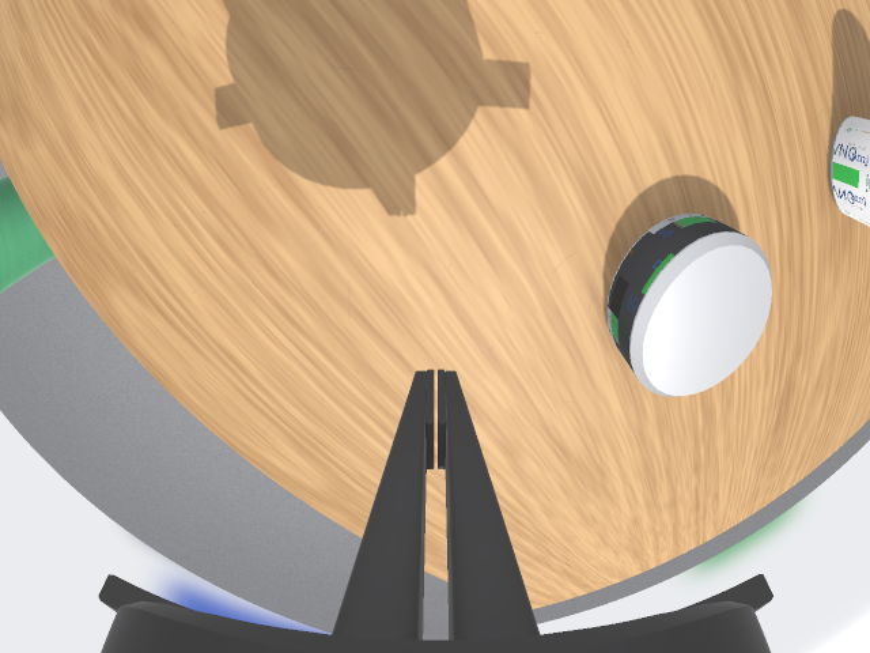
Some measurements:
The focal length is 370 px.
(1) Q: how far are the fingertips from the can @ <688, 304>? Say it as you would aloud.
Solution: eleven centimetres
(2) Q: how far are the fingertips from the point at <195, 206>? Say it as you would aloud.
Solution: fourteen centimetres
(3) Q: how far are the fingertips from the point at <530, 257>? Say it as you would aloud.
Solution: eight centimetres
